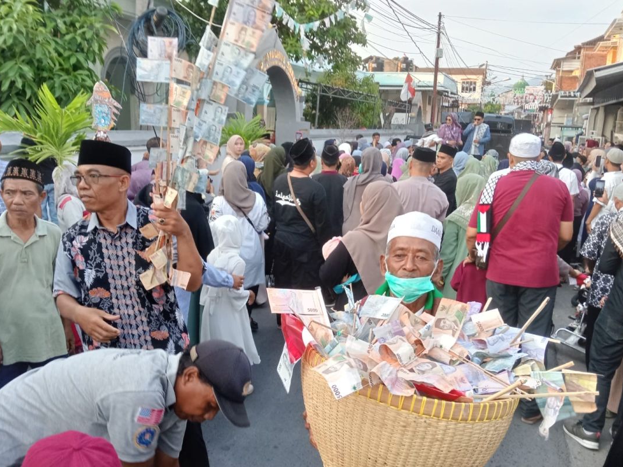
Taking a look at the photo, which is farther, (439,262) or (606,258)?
(606,258)

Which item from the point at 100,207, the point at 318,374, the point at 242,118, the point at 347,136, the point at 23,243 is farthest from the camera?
the point at 347,136

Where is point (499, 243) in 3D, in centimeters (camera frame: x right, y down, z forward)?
(136, 7, 383)

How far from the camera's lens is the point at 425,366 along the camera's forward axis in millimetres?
1469

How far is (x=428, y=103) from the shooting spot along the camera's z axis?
137ft

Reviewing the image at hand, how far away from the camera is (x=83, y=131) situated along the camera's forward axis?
4197 millimetres

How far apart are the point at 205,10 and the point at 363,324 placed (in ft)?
40.1

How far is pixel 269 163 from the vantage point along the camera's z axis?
22.4 ft

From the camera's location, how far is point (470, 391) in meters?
1.46

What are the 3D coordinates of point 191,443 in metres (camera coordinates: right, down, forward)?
(-0.56, 0.98, 2.43)

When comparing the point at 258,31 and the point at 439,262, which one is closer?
the point at 258,31

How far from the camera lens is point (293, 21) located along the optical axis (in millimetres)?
10010

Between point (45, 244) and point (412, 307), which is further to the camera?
point (45, 244)

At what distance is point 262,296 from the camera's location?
6.18 metres

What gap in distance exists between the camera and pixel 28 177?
9.62ft

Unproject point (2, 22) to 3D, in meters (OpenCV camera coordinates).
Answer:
(-3.42, -2.33, 5.70)

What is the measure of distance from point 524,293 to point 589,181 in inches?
238

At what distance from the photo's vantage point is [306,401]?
1645 mm

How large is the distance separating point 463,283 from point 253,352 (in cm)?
184

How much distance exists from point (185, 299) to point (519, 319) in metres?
2.56

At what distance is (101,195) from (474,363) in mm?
1702

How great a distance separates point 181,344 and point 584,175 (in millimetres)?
11278

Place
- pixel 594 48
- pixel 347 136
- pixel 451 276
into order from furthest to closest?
pixel 594 48 > pixel 347 136 > pixel 451 276
